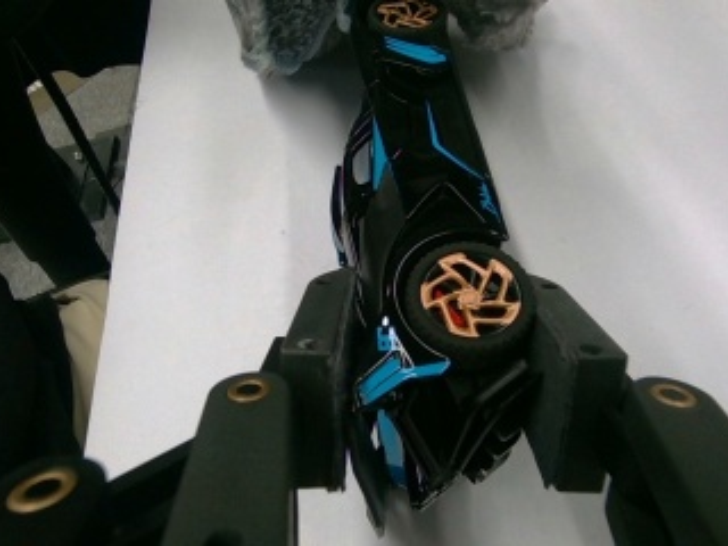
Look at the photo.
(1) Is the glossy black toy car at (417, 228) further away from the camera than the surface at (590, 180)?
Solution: No.
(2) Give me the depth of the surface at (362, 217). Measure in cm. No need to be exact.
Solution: 12
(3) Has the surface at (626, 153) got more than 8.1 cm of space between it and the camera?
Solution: Yes.
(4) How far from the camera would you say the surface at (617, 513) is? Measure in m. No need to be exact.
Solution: 0.07
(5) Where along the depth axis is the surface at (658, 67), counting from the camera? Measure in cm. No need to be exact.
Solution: 20
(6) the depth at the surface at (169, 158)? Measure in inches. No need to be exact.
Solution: 9
